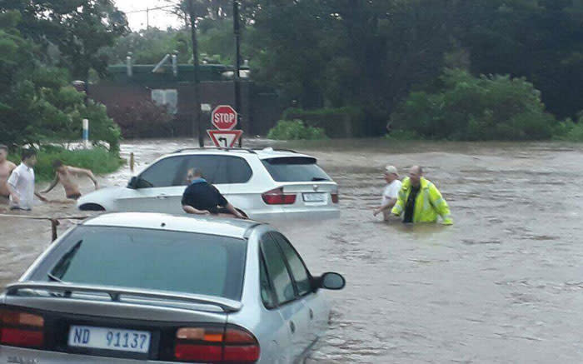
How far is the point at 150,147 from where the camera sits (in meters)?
48.6

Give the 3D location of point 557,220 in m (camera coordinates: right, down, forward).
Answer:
(5.21, 0.75, 19.84)

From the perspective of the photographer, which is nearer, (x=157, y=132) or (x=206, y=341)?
(x=206, y=341)

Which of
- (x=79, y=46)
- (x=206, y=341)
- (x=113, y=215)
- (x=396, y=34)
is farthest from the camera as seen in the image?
(x=396, y=34)

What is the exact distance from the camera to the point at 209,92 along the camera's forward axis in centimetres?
6500

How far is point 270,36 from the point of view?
195ft

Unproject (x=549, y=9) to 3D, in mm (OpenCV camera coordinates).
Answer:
(15056, -10069, 59219)

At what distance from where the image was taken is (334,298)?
11688 millimetres

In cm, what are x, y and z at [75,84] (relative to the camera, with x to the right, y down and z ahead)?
(-1204, -543, 5647)

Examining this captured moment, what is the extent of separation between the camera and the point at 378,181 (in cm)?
2900

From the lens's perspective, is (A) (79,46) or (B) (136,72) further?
(B) (136,72)

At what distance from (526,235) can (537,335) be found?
25.8 ft

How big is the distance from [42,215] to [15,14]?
40.6ft

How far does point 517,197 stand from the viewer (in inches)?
956

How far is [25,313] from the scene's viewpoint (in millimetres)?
5262

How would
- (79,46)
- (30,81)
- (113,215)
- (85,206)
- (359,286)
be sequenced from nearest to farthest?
(113,215)
(359,286)
(85,206)
(30,81)
(79,46)

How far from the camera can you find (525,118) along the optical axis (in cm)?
5275

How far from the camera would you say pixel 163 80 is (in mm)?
68188

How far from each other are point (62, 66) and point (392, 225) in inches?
937

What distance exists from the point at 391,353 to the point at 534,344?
4.84 ft

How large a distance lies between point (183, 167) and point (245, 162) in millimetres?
935

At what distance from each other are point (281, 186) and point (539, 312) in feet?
16.1

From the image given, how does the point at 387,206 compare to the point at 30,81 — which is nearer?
the point at 387,206
